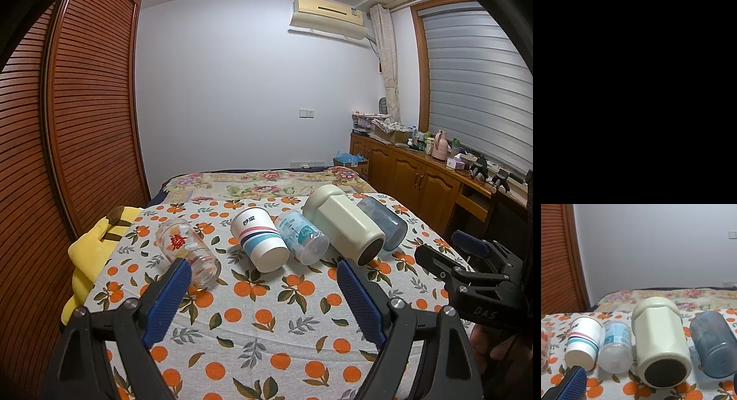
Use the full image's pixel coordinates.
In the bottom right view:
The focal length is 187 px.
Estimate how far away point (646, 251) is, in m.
2.137
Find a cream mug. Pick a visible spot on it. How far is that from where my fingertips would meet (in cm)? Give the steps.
Where the fingertips would meet: at (661, 366), depth ≈ 12.9 cm
Cream mug: at (662, 339), depth ≈ 23.3 cm
Forward = object depth - fingertip depth = 23.3 - 12.9 = 10.4 cm
Right of the fingertips ≈ 0.2 cm
Down from the fingertips ≈ -0.7 cm
Straight-line distance = sqrt(forward^2 + right^2 + down^2) = sqrt(10.4^2 + 0.2^2 + (-0.7)^2) = 10.4 cm
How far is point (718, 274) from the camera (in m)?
2.126
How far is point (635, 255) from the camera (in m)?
2.173
